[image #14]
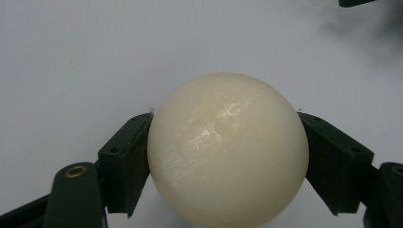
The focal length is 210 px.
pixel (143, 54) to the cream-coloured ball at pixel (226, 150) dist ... 16 cm
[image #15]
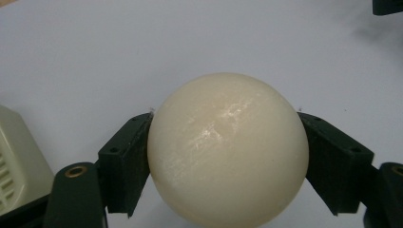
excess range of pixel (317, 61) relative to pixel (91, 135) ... 4 cm
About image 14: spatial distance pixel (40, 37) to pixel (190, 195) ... 24 cm
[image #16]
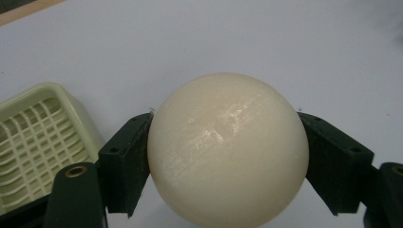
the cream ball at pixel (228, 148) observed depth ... 7 cm
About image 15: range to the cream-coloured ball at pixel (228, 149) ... 7 cm
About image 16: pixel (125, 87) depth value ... 22 cm
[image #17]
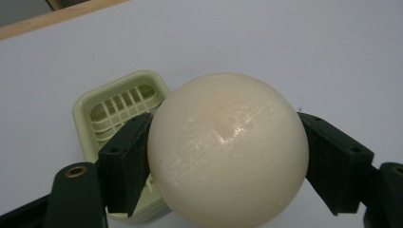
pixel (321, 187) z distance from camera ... 8 cm
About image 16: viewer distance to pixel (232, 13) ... 28 cm
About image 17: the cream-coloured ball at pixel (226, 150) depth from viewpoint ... 7 cm
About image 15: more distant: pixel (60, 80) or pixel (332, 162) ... pixel (60, 80)
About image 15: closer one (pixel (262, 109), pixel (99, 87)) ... pixel (262, 109)
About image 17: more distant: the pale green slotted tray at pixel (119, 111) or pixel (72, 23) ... pixel (72, 23)
